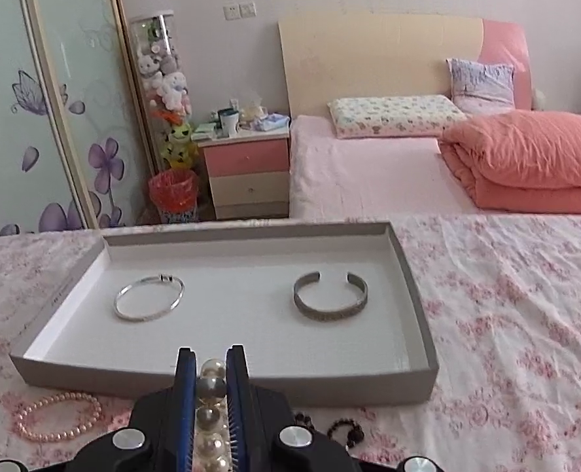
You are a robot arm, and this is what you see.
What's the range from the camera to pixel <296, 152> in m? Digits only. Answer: 1.74
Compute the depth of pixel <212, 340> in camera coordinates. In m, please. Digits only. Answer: 0.32
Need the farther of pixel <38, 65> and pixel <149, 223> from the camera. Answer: pixel <149, 223>
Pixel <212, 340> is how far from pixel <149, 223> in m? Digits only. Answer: 2.07
